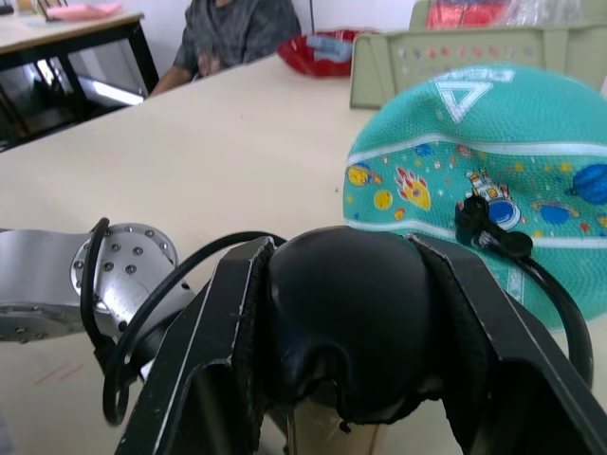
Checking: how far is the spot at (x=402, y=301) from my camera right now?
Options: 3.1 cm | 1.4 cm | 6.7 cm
6.7 cm
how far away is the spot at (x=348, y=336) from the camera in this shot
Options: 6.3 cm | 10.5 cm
6.3 cm
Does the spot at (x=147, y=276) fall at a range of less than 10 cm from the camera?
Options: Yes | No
No
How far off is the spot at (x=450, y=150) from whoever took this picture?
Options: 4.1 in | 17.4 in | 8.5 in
8.5 in
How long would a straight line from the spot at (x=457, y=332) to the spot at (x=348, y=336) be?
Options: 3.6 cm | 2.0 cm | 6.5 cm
2.0 cm
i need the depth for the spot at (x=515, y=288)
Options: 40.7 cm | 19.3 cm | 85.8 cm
19.3 cm
